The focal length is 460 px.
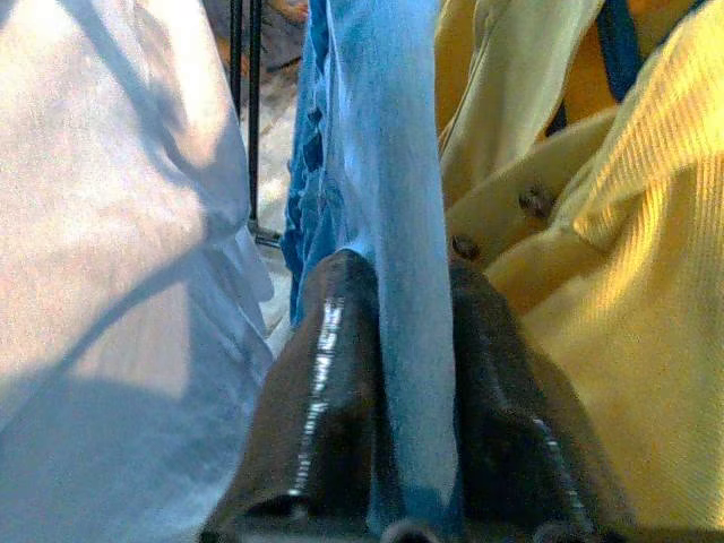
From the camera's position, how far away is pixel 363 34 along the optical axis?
7.6cm

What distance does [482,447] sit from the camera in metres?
0.058

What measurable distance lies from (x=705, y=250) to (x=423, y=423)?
0.194ft

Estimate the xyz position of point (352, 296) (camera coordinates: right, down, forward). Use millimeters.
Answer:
(-1, 5, 70)

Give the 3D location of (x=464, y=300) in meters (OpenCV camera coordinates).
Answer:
(0.016, 0.005, 0.070)

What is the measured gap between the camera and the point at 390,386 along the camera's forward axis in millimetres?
64

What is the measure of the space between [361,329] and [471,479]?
24 mm

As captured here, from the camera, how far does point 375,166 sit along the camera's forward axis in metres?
0.070

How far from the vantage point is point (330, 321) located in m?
0.064

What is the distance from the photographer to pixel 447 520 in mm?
61

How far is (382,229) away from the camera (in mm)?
67

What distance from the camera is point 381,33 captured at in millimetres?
71

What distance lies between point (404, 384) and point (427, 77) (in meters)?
0.045

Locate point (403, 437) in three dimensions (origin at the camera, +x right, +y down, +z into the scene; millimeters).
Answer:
(6, 23, 62)

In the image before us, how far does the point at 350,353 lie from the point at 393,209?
0.069ft

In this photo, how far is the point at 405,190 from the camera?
2.57 inches
